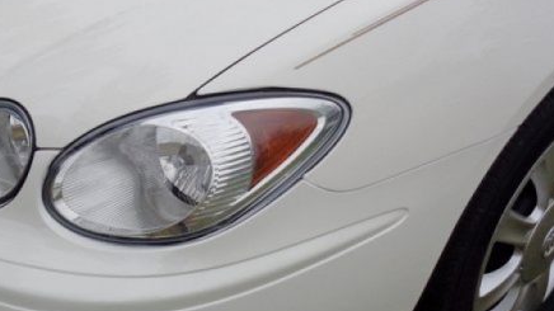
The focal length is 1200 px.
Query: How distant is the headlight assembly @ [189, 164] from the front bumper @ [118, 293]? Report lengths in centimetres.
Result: The distance is about 22.4 cm.
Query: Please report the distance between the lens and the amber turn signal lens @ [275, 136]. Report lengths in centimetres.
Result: Approximately 182.9 cm.
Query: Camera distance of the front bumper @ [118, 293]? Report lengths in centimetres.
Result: Its depth is about 180.1 cm.
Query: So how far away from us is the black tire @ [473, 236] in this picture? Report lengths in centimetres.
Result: 205.2 cm.
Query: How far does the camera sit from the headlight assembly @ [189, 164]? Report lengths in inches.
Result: Close to 72.0 in.
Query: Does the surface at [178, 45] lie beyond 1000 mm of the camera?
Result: Yes.
